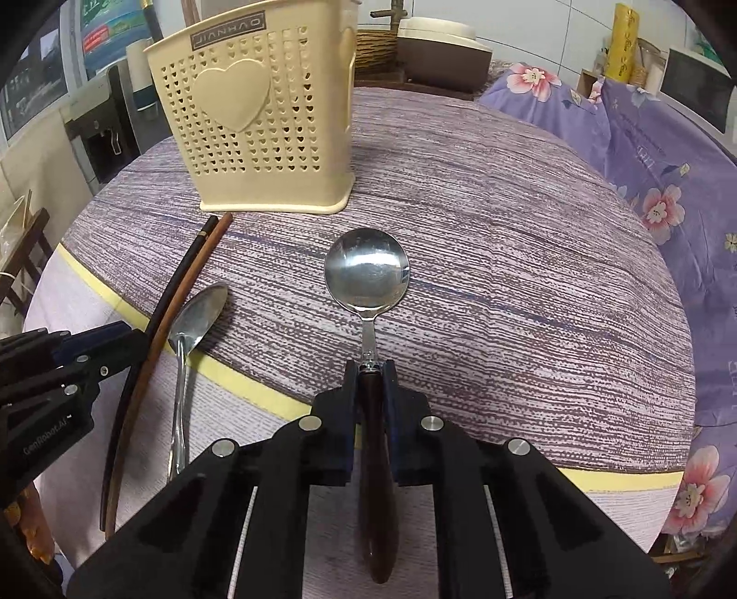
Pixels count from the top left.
distance point <347, 460> and point <511, 318>
(Unit: inches)
Answer:
My estimate is 4.8 inches.
Point <482, 218>: less than 3 inches from camera? Answer yes or no.
Answer:
No.
How far back from the lens is point <472, 260> in inches?
Answer:
Roughly 6.8 inches.
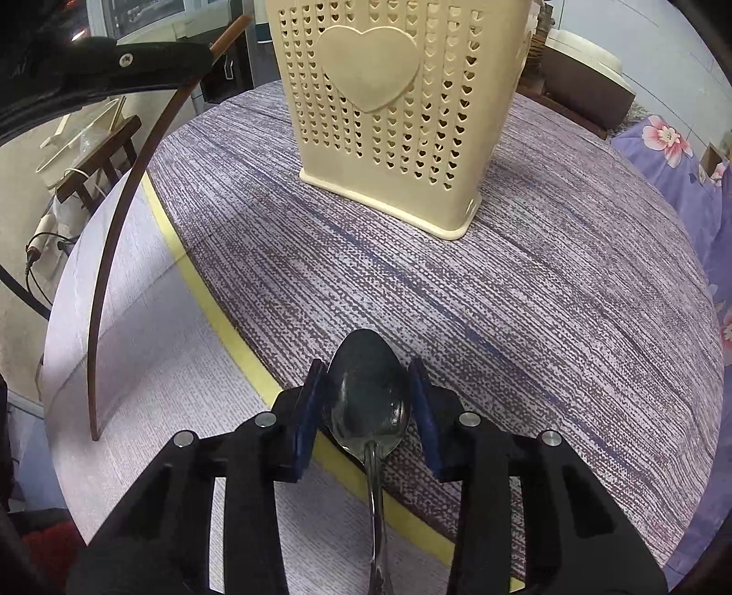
distance point <449, 176> and point <209, 136>
(Unit: inches)
Answer:
My estimate is 11.6 inches.
Point <449, 159>: less than 11 inches from camera? Answer yes or no.
Answer:
Yes.
How far back from the lens is point <283, 503> in inches?
Answer:
Roughly 3.7 inches.
